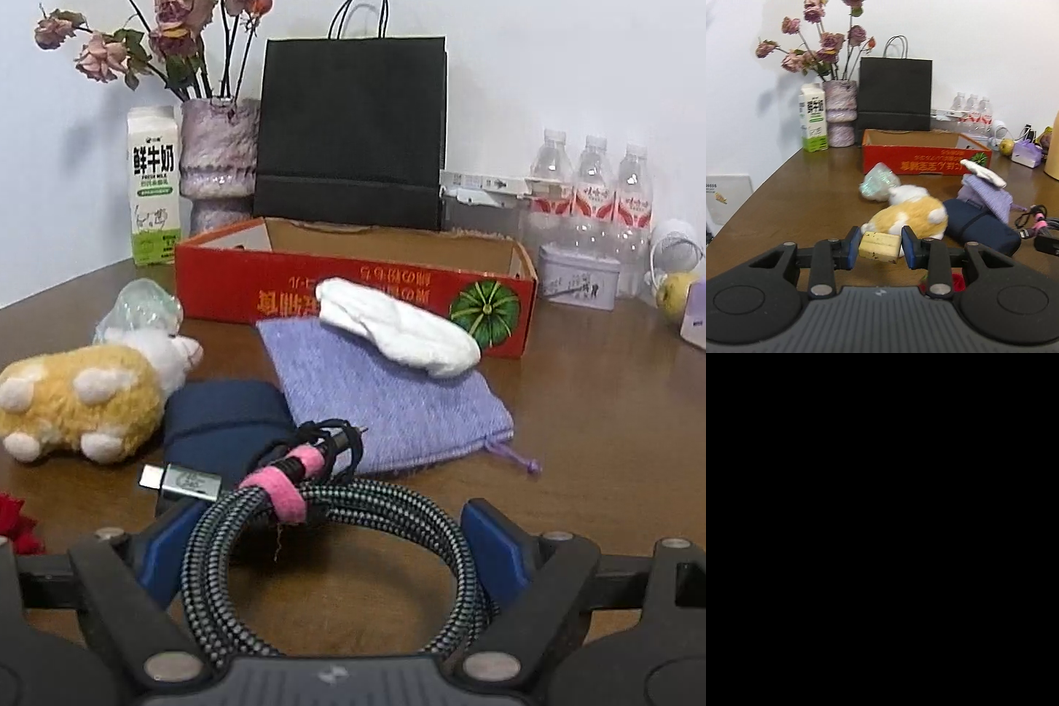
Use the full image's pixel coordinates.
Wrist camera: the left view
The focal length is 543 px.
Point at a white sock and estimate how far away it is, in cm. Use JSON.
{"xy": [396, 328], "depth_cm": 30.8}
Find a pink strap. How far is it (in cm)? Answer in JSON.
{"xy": [283, 485], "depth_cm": 14.9}
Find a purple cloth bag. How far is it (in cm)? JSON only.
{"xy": [386, 394], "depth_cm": 28.9}
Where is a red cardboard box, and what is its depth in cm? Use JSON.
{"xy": [297, 271], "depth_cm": 46.3}
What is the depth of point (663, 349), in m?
0.503
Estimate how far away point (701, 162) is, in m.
0.631
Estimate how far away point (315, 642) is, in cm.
18.2
